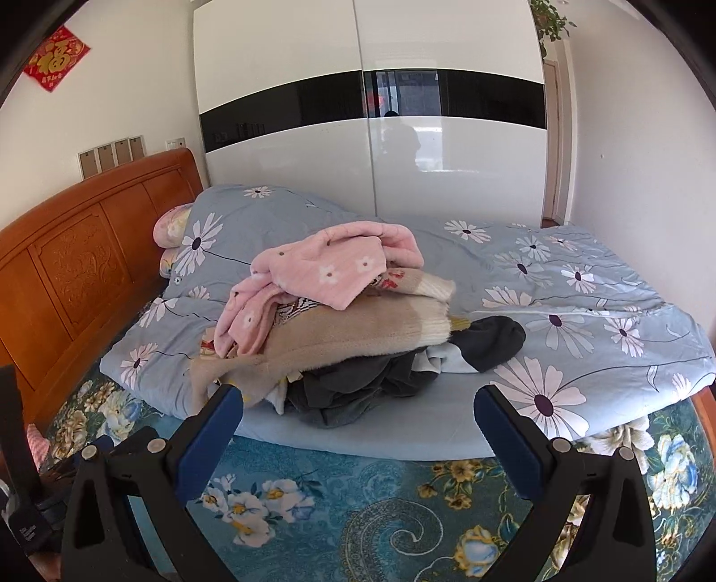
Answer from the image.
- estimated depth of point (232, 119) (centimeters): 126.3
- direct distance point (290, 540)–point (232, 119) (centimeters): 190.5
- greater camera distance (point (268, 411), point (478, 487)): point (268, 411)
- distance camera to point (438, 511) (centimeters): 32.6
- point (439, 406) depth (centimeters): 44.5
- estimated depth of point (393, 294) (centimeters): 42.3
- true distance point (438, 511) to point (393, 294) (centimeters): 35.6
